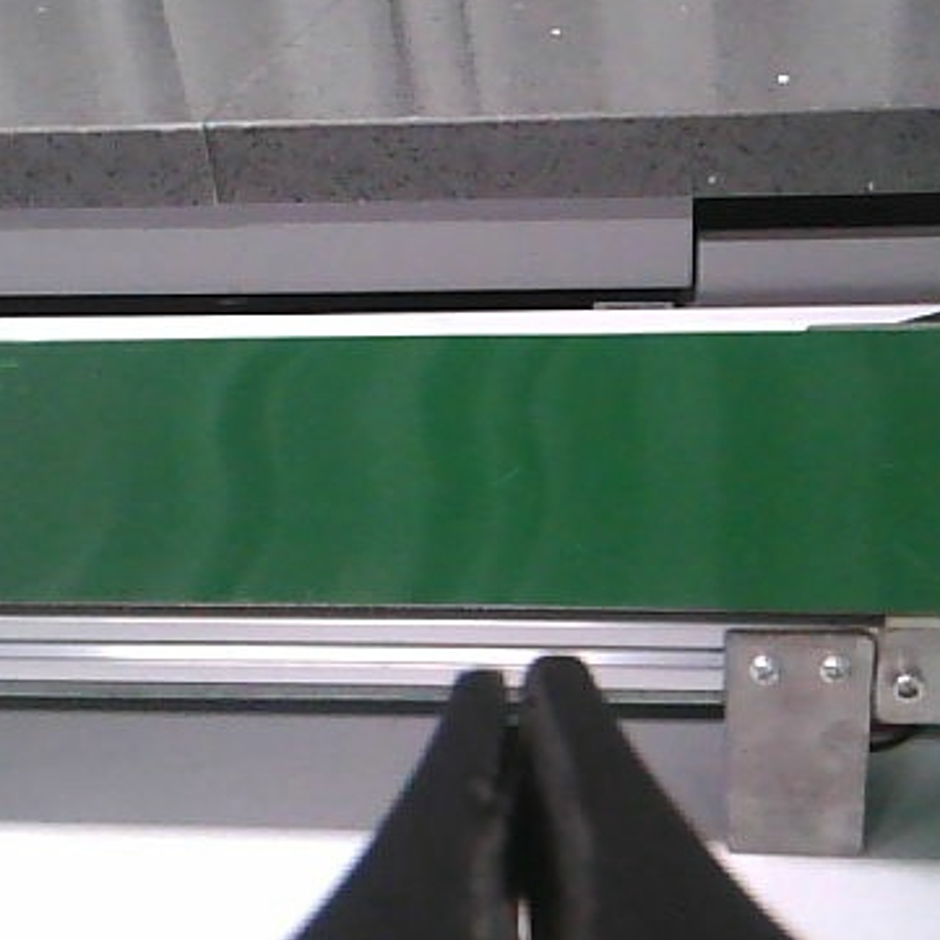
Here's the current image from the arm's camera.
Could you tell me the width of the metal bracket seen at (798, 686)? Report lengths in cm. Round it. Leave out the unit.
3
